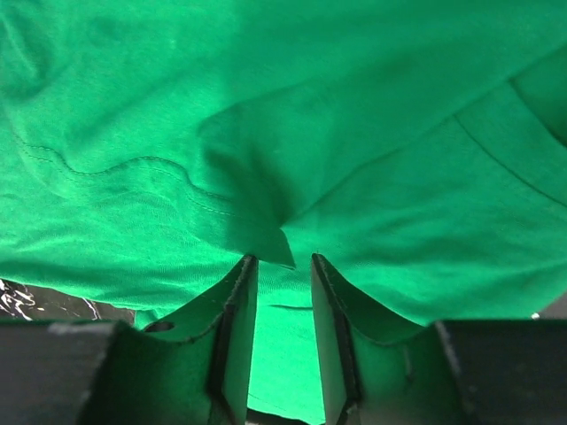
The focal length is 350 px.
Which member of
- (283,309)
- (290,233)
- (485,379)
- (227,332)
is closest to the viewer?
(485,379)

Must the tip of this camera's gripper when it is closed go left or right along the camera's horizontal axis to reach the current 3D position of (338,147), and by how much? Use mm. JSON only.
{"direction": "right", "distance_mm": 21}

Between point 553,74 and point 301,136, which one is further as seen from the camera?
point 301,136

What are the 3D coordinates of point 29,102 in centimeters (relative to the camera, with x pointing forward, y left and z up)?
(13.8, 10.4, 4.6)

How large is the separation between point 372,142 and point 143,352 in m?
0.107

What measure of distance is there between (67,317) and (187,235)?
17.3 cm

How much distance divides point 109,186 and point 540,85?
170mm

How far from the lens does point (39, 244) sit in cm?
22.0

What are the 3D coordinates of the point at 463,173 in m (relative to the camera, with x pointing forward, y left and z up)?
(0.125, -0.064, 0.015)

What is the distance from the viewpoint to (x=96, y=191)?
15.9 centimetres

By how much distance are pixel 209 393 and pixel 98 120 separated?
0.390 ft

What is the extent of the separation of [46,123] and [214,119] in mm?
72

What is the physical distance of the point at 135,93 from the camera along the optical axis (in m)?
0.130

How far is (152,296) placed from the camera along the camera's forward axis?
20.9 centimetres

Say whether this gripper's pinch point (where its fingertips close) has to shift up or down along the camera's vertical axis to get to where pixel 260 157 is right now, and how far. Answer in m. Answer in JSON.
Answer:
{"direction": "up", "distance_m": 0.044}

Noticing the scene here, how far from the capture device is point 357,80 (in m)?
0.117

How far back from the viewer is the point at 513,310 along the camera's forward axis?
5.90 inches

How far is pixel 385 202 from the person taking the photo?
0.454 ft

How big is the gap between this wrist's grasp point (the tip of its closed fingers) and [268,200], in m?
0.027

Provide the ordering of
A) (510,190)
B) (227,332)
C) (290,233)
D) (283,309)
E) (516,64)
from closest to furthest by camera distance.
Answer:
1. (227,332)
2. (516,64)
3. (510,190)
4. (290,233)
5. (283,309)

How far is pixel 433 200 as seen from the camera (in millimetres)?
134

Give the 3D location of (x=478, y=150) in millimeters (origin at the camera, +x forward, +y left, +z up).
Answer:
(120, -67, 23)

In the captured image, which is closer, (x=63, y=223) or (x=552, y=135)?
(x=552, y=135)

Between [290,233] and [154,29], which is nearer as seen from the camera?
[154,29]

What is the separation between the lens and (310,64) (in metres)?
0.113

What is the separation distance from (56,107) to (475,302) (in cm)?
19.6

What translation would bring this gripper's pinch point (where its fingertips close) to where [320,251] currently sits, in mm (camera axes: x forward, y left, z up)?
(15, -17, 3)
